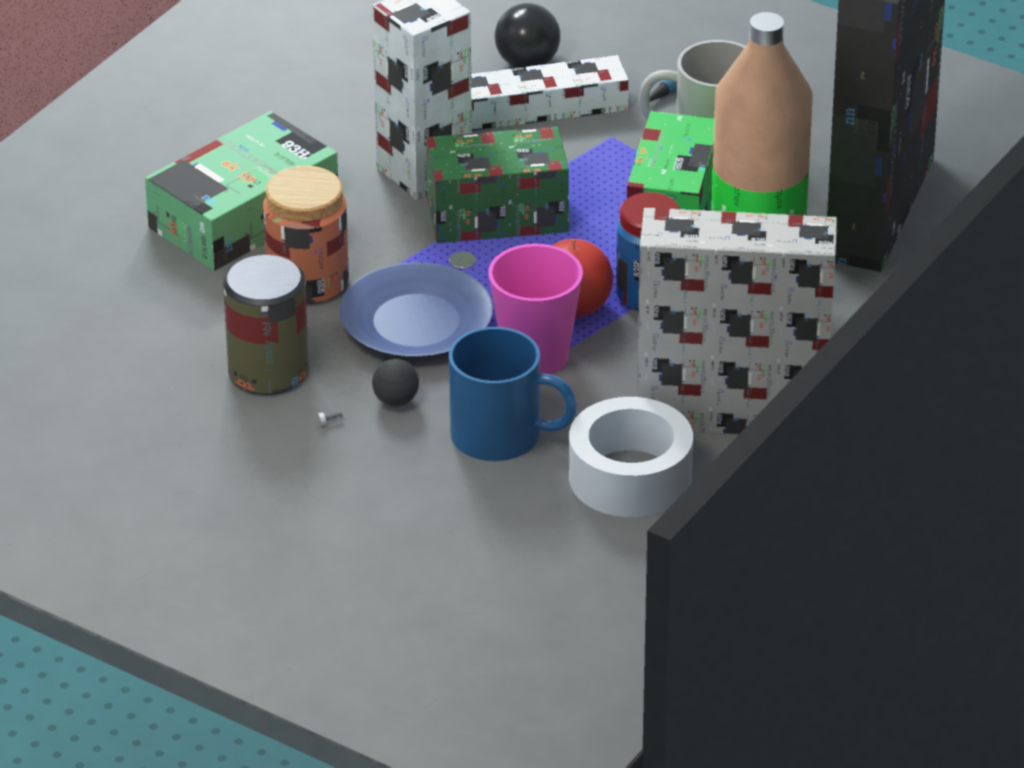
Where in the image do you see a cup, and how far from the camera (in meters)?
[538,298], 3.922 meters

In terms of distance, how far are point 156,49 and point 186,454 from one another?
0.65 meters

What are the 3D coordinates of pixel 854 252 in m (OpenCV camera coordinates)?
(0.323, -0.124, 4.019)

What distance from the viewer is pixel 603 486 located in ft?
12.24

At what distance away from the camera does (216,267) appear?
402.7 cm

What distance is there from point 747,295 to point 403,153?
501 millimetres

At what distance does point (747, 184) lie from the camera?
385.9cm

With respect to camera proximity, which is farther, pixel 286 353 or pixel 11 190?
pixel 11 190

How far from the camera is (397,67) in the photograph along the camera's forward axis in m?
4.04

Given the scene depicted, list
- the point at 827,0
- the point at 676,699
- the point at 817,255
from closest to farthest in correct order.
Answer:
the point at 676,699 < the point at 817,255 < the point at 827,0

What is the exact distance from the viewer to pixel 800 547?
3.37 meters

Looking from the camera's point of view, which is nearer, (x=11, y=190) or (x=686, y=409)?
(x=686, y=409)

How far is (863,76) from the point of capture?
12.777 feet

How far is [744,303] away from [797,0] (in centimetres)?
72.7

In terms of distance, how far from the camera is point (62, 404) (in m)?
3.87

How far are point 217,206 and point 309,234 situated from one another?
4.81 inches

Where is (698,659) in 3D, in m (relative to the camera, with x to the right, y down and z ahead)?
(0.143, 0.212, 3.270)

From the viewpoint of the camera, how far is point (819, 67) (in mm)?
4291
